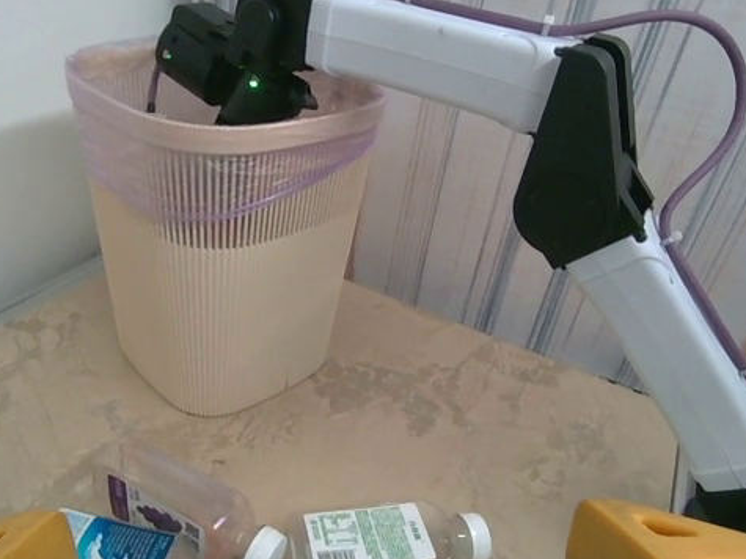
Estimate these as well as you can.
**How far into the scene is the outlying bottle at [151, 490], counting from the camera in millimetres? Roughly is fine.**
457 millimetres.

**How far apart sideways are the gripper tips and the outlying bottle at [151, 490], and in what direction in millimetres? Roughly is fine.**
122 millimetres to the left.

